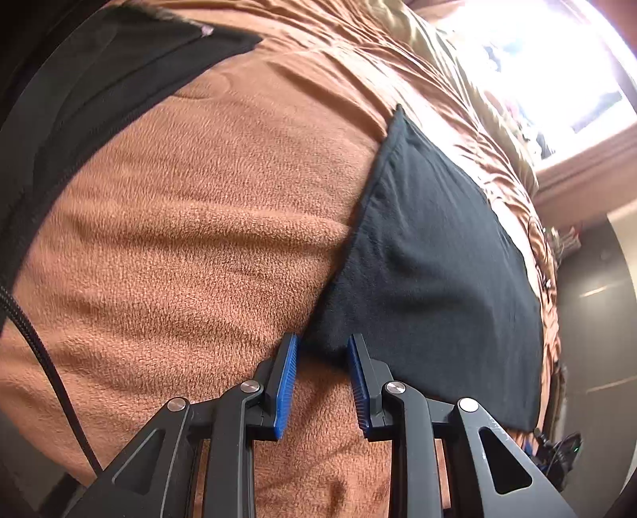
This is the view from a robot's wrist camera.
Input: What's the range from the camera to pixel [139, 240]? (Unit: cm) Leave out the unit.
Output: 9.0
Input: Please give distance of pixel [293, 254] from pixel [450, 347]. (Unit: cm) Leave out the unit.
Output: 14.0
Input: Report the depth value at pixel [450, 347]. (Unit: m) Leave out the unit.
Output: 0.168
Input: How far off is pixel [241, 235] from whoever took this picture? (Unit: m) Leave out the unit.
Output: 0.116
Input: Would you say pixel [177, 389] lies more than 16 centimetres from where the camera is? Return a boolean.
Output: false
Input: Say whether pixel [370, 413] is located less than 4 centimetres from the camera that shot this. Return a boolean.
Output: false
